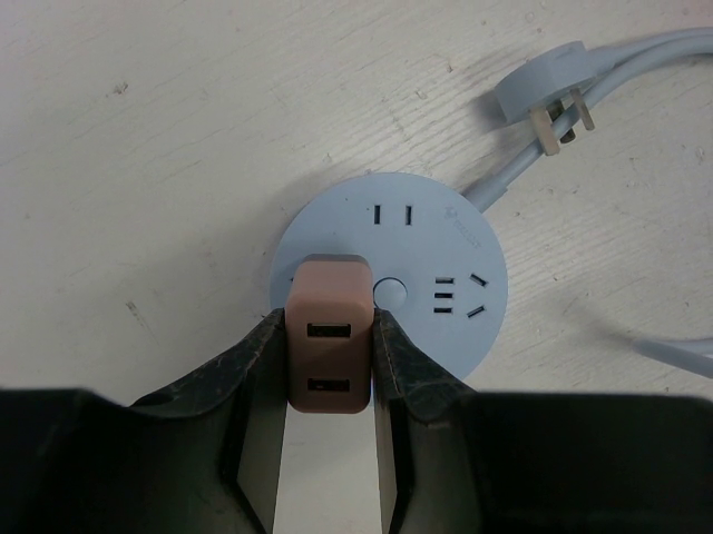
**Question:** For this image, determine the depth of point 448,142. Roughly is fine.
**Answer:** 20 cm

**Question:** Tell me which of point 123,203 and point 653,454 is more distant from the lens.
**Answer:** point 123,203

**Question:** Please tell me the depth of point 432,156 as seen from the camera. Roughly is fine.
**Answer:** 20 cm

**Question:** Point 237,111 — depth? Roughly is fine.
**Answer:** 20 cm

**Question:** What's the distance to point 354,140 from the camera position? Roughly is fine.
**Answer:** 20 cm

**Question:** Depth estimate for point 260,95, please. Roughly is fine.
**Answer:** 19 cm

